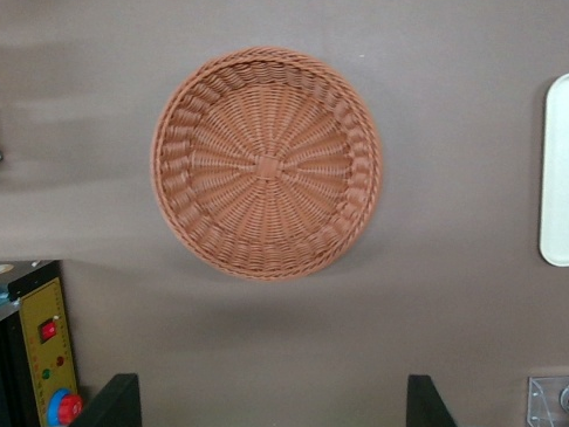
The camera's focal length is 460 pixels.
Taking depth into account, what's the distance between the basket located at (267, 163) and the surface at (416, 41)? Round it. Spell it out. Ten inches
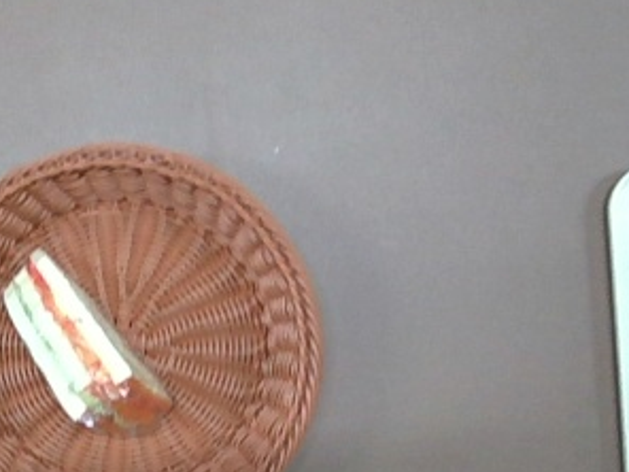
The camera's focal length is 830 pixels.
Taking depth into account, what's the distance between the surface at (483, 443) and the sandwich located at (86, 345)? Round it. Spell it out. Thirteen inches
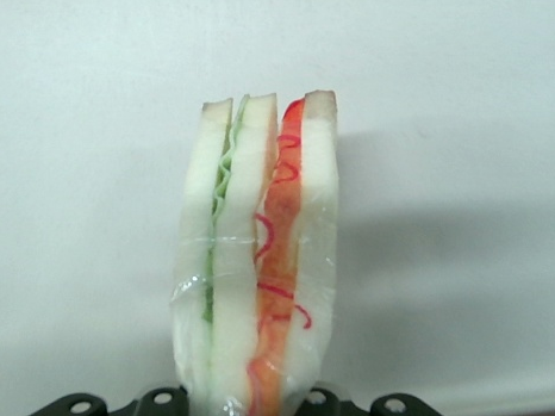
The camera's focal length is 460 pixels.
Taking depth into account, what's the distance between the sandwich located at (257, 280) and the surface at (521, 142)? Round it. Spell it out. Eight inches
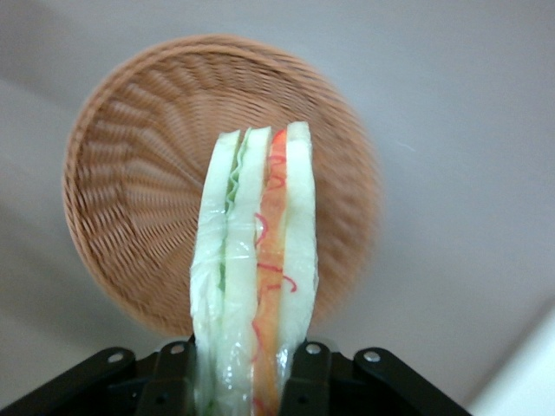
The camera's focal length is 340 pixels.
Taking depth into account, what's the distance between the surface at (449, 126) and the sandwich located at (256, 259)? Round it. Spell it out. Eleven inches
